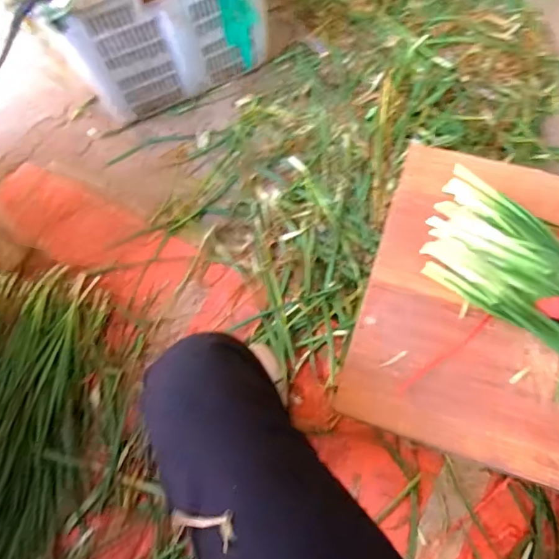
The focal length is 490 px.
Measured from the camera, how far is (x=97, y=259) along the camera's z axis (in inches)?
36.89

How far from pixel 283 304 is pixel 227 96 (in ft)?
1.692

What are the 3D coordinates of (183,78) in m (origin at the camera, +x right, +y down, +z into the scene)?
(-0.201, -0.431, 1.006)

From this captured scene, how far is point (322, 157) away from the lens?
3.170 feet

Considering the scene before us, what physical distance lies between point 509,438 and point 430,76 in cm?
68.6

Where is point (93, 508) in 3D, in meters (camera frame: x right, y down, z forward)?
(-0.281, 0.344, 0.807)

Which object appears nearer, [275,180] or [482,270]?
[482,270]

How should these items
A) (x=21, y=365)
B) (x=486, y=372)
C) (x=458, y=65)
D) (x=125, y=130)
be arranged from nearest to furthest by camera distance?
(x=486, y=372), (x=21, y=365), (x=458, y=65), (x=125, y=130)

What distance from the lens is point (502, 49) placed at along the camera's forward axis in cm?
96.0

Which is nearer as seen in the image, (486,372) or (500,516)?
(486,372)

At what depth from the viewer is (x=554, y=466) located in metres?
0.517

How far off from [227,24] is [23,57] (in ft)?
1.520

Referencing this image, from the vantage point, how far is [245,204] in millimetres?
950

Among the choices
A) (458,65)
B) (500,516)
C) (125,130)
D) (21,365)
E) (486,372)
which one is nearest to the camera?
(486,372)

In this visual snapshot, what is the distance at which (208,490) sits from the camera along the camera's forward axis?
0.411 m

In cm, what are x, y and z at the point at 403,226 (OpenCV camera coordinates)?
(16.3, -7.2, 62.1)

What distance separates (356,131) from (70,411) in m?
0.704

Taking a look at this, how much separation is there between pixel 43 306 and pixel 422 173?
0.660 m

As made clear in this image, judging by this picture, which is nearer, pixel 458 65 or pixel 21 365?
pixel 21 365

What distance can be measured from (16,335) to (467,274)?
0.717 meters

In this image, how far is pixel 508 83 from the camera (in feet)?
3.067

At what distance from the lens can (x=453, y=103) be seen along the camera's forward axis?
3.021 ft

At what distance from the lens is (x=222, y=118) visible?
1.049 meters
